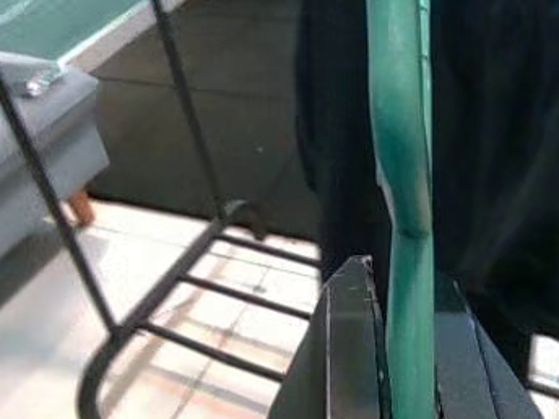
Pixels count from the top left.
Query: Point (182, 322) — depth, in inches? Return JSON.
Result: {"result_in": 47.1}
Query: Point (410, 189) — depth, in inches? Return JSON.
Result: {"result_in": 2.5}
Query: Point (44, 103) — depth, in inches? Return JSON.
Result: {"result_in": 45.8}
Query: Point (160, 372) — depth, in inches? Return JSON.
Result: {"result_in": 44.1}
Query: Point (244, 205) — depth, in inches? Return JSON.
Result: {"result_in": 48.9}
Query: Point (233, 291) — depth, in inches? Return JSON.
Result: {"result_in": 42.0}
